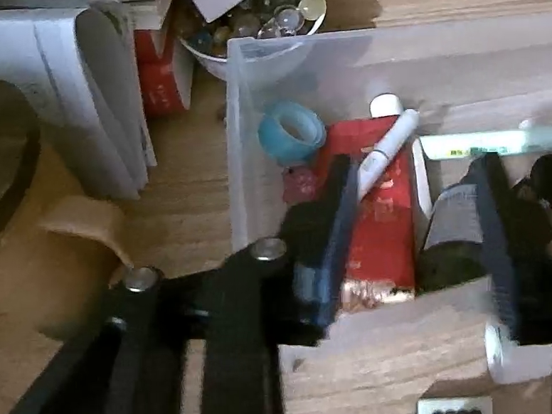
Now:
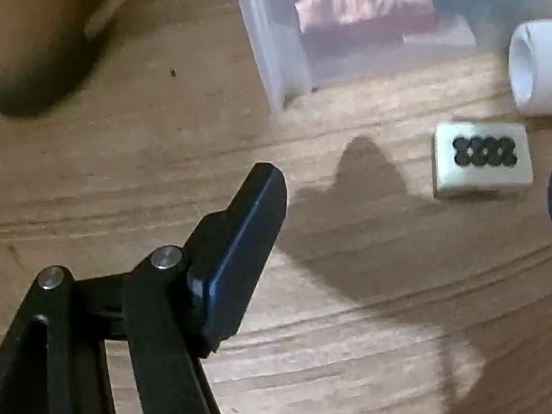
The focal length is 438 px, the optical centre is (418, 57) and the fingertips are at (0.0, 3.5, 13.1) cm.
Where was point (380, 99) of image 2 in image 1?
[373, 366]
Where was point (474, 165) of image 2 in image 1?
out of view
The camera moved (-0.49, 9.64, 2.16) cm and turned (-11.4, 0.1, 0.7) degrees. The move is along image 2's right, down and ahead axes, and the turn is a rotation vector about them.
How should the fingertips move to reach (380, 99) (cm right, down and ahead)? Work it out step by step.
Match in image 1: (373, 366)
Lens distortion: too large to triangulate
Depth by eye ≈ 18.0 cm
Right of the camera = (x - centre x) · depth / focal length = (380 - 418) · 18.0 / 438 = -1.6 cm
Down from the camera = (y - centre y) · depth / focal length = (99 - 57) · 18.0 / 438 = 1.7 cm
Offset = (right, down, depth) - fingertips = (-1.6, 1.7, 18.0) - (0.0, 3.5, 13.1) = (-1.6, -1.8, 4.9) cm
Would closing now pinch that exact spot? no
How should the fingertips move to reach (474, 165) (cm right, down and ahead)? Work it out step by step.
Match in image 1: out of view, so can't triangulate
Depth by eye ≈ 14.7 cm
Right of the camera = (x - centre x) · depth / focal length = (474 - 418) · 14.7 / 438 = 1.9 cm
Down from the camera = (y - centre y) · depth / focal length = (165 - 57) · 14.7 / 438 = 3.6 cm
Offset = (right, down, depth) - fingertips = (1.9, 3.6, 14.7) - (0.0, 3.5, 13.1) = (1.9, 0.1, 1.6) cm
Would closing now pinch that exact spot? no
